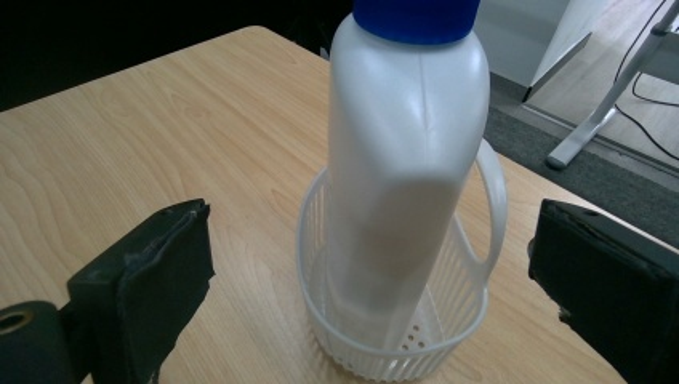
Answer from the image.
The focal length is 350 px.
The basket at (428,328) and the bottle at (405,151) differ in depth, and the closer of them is the bottle.
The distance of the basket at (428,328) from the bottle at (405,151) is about 18.6 centimetres.
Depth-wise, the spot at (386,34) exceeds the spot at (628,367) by 3.4 centimetres.
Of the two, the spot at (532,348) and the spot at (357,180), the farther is the spot at (532,348).
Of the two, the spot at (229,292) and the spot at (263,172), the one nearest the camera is the spot at (229,292).
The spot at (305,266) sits 19.1 centimetres from the camera.
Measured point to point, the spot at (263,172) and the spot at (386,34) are 27.1 centimetres apart.
